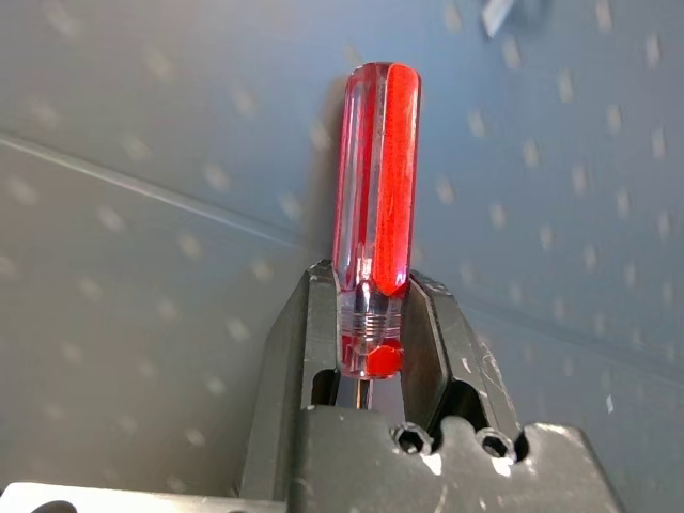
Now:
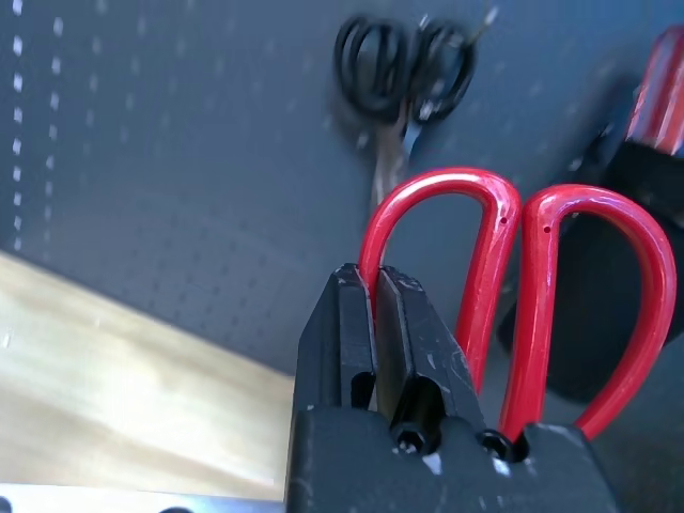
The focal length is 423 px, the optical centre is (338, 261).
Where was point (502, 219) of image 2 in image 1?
moved
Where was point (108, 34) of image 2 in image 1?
out of view
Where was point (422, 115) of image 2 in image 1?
out of view
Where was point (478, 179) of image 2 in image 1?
moved
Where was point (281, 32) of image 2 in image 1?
out of view
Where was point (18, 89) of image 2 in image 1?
out of view
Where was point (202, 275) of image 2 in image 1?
out of view
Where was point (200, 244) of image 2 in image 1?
out of view
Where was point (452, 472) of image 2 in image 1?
on the gripper
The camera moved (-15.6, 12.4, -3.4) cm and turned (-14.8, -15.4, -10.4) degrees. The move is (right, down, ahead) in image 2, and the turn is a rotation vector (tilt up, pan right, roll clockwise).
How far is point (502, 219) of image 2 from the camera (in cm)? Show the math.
In image 1: it moved, so can't triangulate
Estimated depth ≈ 11.0 cm
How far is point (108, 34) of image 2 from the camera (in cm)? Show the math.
In image 1: out of view, so can't triangulate
Estimated depth ≈ 24.7 cm
